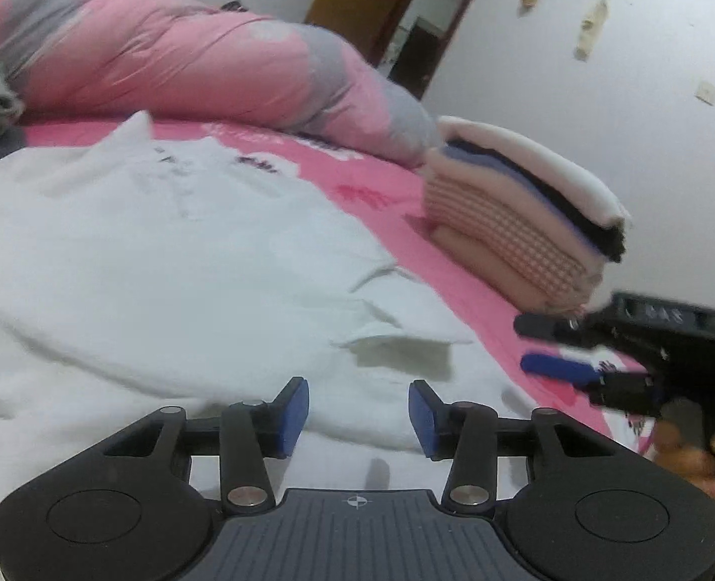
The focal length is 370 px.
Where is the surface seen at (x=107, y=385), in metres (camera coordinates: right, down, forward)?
(-0.118, 0.044, 0.145)

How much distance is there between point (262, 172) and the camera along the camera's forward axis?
0.49m

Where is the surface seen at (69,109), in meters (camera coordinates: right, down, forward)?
(-0.434, -0.277, 0.392)

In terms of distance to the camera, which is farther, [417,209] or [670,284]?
[670,284]

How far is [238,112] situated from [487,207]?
478mm

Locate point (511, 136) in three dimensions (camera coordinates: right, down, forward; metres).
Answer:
(0.203, -0.205, 0.439)

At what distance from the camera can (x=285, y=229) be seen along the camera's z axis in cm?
35.0

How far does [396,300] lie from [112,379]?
0.739 feet

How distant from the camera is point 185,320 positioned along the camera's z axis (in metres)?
0.20

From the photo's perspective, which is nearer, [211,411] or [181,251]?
[211,411]

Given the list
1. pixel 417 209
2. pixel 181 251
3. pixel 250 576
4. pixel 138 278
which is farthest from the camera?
pixel 417 209

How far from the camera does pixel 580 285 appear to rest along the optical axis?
44.3cm

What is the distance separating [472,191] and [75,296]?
50.2 centimetres

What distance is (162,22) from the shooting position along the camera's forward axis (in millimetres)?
422

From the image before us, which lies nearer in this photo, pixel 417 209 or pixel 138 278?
pixel 138 278

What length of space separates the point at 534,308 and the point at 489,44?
1716mm

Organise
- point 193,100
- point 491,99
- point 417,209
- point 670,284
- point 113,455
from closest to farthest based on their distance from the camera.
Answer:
point 113,455, point 193,100, point 417,209, point 670,284, point 491,99

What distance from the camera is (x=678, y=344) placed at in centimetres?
14.3

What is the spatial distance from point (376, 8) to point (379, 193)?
7.504 ft

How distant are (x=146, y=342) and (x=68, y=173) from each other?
251 mm

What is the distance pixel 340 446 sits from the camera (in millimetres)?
174

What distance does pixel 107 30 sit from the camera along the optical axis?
1.149 feet

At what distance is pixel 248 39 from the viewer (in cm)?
55.2
